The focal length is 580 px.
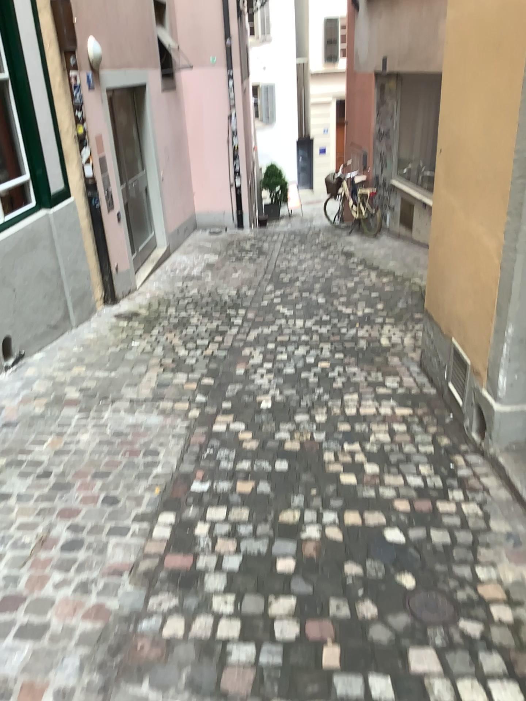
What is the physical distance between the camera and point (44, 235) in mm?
4668

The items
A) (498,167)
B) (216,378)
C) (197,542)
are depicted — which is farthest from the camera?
(216,378)

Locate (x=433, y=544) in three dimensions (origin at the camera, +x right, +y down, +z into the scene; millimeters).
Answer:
(680, 803, 2307)

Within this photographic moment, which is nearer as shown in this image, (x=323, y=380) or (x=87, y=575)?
(x=87, y=575)

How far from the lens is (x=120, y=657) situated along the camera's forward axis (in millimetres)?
1868

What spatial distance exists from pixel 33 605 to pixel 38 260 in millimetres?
3151

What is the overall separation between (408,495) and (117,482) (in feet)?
4.41

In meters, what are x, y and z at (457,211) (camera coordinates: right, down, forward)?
(1.06, -0.72, 3.15)

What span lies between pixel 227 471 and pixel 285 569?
27.2 inches

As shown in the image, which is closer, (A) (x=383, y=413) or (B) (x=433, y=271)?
(A) (x=383, y=413)

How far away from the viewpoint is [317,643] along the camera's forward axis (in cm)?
188

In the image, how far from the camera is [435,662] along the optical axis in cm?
181

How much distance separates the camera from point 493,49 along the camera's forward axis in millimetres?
2535

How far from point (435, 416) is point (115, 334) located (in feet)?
8.76

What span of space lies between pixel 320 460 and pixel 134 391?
1388 millimetres

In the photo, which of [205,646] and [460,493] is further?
[460,493]

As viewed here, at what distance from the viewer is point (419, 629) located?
1919mm

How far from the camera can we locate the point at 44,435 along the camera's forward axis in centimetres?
319

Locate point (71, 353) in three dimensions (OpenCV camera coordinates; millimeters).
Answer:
(-1415, 77, 4309)

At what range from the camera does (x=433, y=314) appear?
3.82 m

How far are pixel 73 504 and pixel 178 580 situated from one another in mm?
695

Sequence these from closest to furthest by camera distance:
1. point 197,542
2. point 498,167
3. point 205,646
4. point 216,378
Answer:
point 205,646 < point 197,542 < point 498,167 < point 216,378

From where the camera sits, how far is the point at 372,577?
7.02ft
